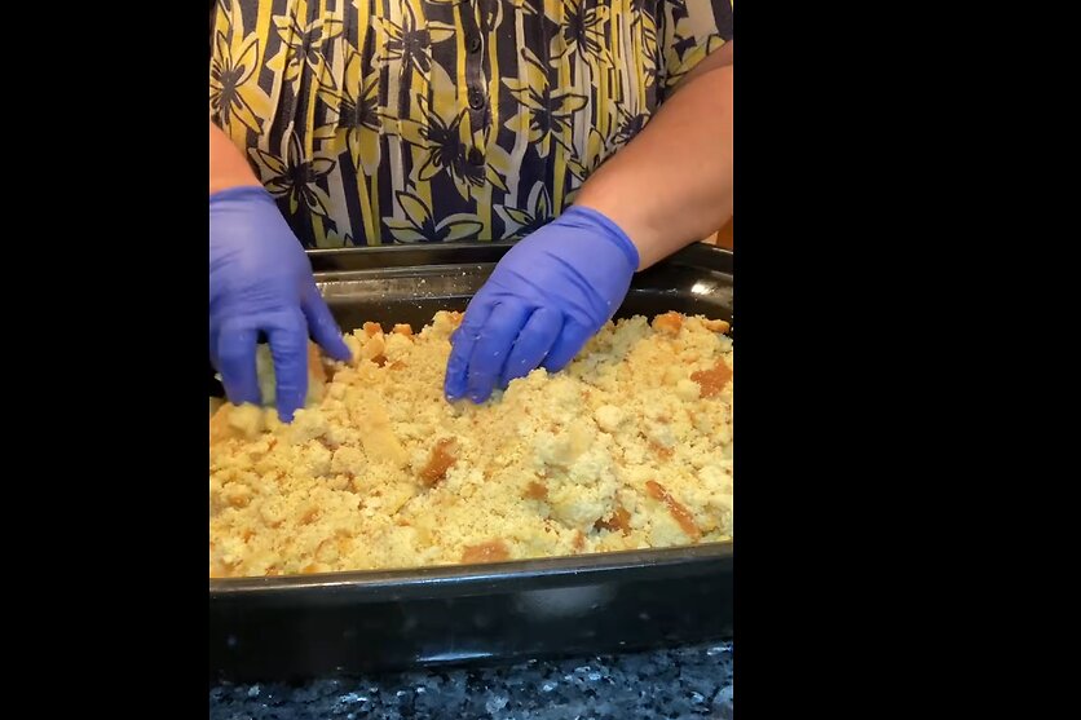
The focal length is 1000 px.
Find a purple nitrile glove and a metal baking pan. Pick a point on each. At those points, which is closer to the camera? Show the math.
Purple nitrile glove: pixel (263, 299), depth ≈ 76.2 cm
Metal baking pan: pixel (476, 591), depth ≈ 61.9 cm
Compare the depths: 61.9 < 76.2
Answer: metal baking pan
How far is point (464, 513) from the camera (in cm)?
78.9
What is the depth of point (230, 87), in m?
0.727
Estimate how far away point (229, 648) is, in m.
0.635
